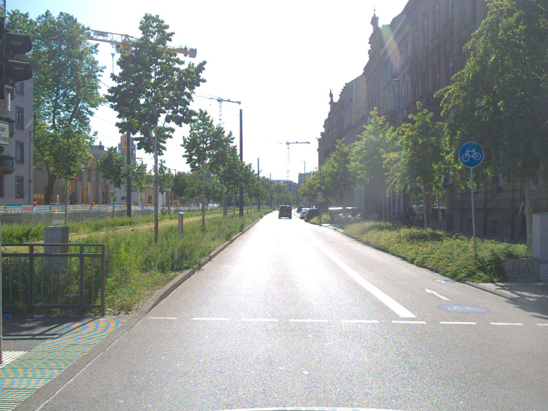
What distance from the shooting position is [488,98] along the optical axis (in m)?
14.2

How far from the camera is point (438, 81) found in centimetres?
3685

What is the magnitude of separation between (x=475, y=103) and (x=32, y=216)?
1012 inches

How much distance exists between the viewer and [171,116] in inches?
570

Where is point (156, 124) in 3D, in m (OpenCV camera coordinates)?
(-3.05, -2.01, 14.38)

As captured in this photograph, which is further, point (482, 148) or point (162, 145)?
point (162, 145)

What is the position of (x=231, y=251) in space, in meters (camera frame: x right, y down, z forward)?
(-1.51, 1.54, 19.44)

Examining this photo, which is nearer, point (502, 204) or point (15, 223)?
point (502, 204)

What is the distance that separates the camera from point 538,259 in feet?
41.1

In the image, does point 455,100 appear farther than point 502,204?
No

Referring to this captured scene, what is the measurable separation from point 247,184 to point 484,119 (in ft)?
135

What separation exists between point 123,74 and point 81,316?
8541 millimetres

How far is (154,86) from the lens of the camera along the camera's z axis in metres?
14.5

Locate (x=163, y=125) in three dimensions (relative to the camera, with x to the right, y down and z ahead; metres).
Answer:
(-3.01, -2.08, 15.07)

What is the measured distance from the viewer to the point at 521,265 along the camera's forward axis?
1253 centimetres

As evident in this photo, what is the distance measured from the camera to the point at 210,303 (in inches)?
355

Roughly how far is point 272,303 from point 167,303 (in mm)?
1667

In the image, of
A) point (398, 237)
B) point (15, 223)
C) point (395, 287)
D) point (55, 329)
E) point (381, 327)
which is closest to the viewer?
point (55, 329)

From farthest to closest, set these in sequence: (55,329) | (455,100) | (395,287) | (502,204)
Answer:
(502,204), (455,100), (395,287), (55,329)

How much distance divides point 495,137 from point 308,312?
24.6ft

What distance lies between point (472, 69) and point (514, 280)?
5.23 metres

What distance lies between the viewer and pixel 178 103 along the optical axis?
15.1m

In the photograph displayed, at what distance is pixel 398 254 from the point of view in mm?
19314
